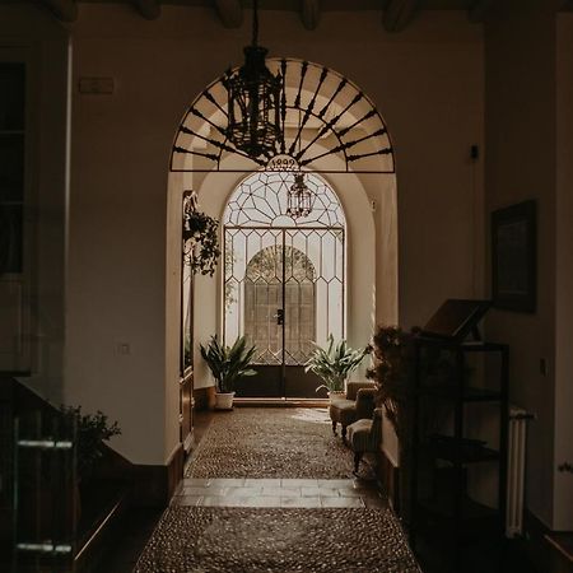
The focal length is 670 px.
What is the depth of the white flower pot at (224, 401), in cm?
857.8
